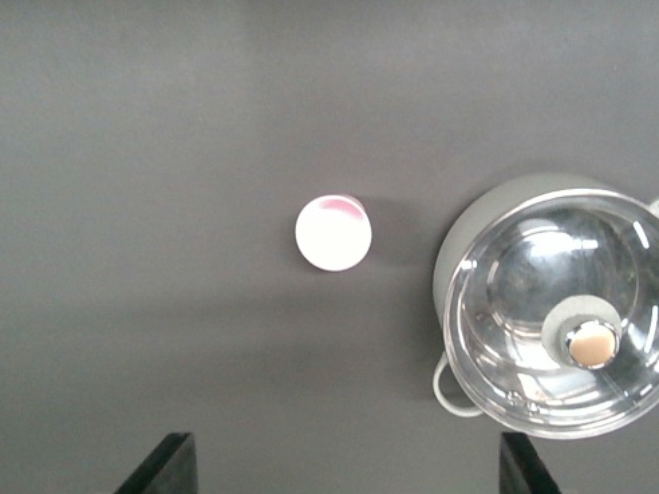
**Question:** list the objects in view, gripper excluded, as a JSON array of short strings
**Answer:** ["pot with lid", "small round white object"]

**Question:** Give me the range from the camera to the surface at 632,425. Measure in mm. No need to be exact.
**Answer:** 612

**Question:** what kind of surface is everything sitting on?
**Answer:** a plain grey flat surface

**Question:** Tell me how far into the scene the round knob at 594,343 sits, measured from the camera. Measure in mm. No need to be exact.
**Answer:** 406

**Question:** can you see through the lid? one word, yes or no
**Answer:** Yes

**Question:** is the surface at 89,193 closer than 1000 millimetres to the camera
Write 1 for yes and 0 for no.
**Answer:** 1

